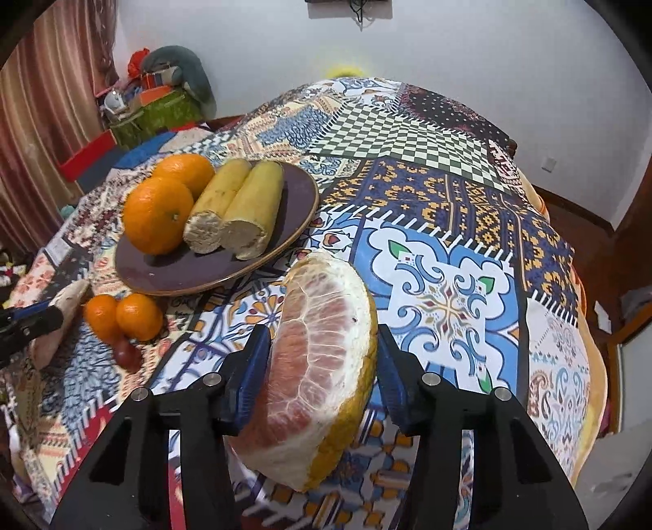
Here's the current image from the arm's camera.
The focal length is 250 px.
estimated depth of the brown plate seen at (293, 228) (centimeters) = 16.9
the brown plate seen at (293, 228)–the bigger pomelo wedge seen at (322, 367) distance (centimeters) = 10.3
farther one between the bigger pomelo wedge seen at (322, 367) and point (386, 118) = point (386, 118)
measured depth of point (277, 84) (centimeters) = 113.2
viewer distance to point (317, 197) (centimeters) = 19.2
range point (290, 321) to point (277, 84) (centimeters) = 150.2
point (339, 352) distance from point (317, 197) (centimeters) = 13.2
